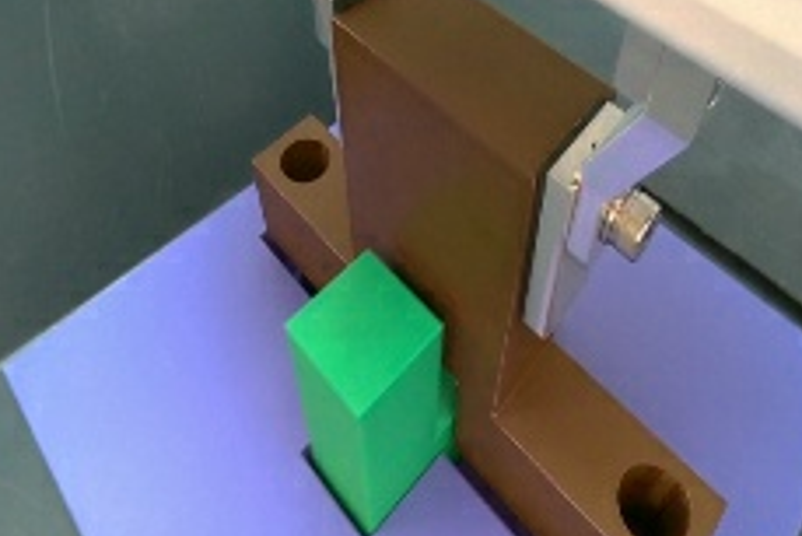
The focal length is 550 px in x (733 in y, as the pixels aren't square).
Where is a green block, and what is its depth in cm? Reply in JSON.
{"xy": [376, 397], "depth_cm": 13.6}
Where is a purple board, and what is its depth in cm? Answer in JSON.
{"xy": [166, 418], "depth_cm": 19.0}
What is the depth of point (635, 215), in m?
0.11
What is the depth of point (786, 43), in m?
0.06
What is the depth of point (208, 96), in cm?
29.7
